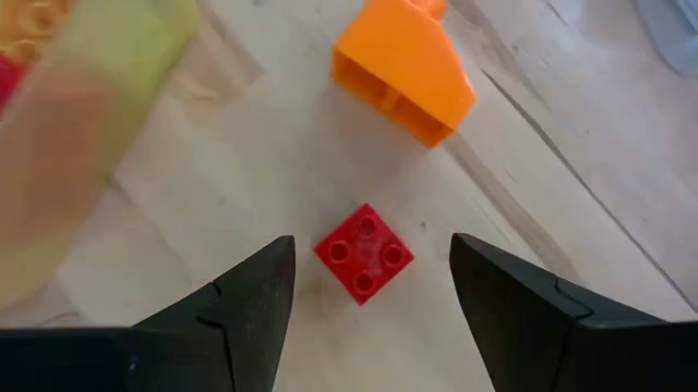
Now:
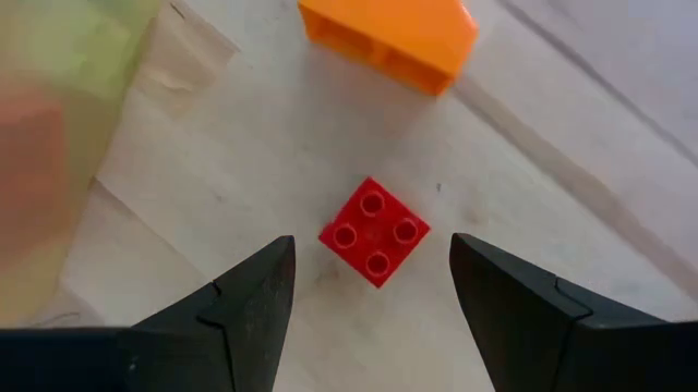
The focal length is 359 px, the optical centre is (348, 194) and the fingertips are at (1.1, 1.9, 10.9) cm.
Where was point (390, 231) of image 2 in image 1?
[379, 254]
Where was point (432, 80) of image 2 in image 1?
[431, 132]
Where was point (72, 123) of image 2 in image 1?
[107, 110]
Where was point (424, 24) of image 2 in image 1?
[434, 84]
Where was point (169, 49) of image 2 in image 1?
[203, 61]
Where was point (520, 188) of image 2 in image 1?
[491, 237]
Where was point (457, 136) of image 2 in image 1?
[444, 183]
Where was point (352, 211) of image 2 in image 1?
[348, 230]
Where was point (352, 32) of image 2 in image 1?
[372, 76]
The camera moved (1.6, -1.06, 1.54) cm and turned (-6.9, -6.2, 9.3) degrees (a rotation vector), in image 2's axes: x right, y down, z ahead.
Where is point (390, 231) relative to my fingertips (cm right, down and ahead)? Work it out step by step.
Match in image 1: (379, 254)
Lens distortion: small
Corrected for the turn = (379, 254) rotated by (6.9, 6.2, -9.3) degrees = (424, 202)
Disparity in x = 424 - 390 = 34 px
Pixels from centre = 424 - 348 = 76 px
Depth = (focal length × move right - pixels from centre × move ahead) / disparity = (359 × 1.6 - 76 × 1.54) / 34 = (574.4 - 117.04) / 34 = 457.36 / 34 = 13.5 cm
Right of the camera = (x - centre x) × depth / focal length = (390 - 348) × 13.5 / 359 = 1.6 cm
Down from the camera = (y - centre y) × depth / focal length = (231 - 194) × 13.5 / 359 = 1.4 cm
Offset = (right, down, depth) - fingertips = (1.6, 1.4, 13.5) - (1.1, 1.9, 10.9) = (0.5, -0.5, 2.6) cm
Between the fingers? no
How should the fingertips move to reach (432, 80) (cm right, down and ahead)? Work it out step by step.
Match in image 1: (431, 132)
Lens distortion: small
Corrected for the turn = (431, 132) rotated by (6.9, 6.2, -9.3) degrees = (461, 67)
Disparity in x = 461 - 432 = 29 px
Pixels from centre = 461 - 348 = 113 px
Depth = (focal length × move right - pixels from centre × move ahead) / disparity = (359 × 1.6 - 113 × 1.54) / 29 = (574.4 - 174.02) / 29 = 400.38 / 29 = 13.8 cm
Right of the camera = (x - centre x) × depth / focal length = (432 - 348) × 13.8 / 359 = 3.2 cm
Down from the camera = (y - centre y) × depth / focal length = (80 - 194) × 13.8 / 359 = -4.4 cm
Offset = (right, down, depth) - fingertips = (3.2, -4.4, 13.8) - (1.1, 1.9, 10.9) = (2.1, -6.3, 2.9) cm
Between the fingers? no
